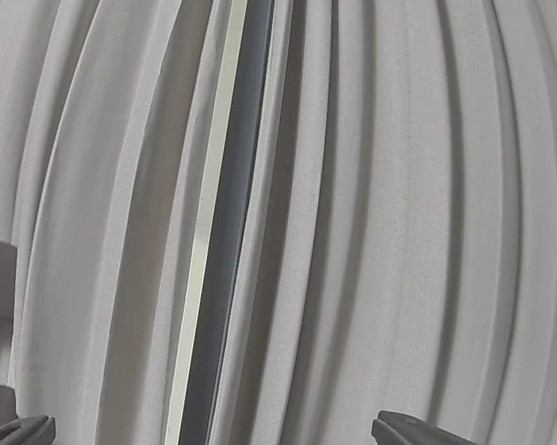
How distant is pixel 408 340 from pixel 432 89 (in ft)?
1.811

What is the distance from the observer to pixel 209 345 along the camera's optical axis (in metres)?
0.725

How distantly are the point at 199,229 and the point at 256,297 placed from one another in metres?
0.231

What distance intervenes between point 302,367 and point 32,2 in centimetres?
129.9

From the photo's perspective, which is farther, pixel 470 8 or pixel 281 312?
pixel 470 8

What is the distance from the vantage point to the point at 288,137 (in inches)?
29.23

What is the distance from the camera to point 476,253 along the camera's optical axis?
2.356 feet

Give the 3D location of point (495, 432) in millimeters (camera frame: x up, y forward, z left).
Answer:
(-474, 675, -537)

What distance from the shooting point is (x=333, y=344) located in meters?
0.683

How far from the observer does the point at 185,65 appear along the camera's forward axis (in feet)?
2.405

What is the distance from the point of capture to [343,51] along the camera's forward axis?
0.779m

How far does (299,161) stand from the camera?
0.701 m

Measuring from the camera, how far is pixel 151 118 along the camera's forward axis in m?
0.676

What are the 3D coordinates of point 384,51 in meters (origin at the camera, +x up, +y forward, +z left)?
(0.413, 0.799, -0.268)

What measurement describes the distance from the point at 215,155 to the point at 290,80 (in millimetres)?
250

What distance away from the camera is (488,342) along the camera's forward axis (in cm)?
67.4

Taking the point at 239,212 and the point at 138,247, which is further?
the point at 239,212

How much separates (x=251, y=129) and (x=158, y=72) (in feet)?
0.827

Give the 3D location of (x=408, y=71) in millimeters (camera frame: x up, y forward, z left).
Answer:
(359, 786, -317)

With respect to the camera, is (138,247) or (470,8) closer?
(138,247)

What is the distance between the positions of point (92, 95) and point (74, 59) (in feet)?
0.578
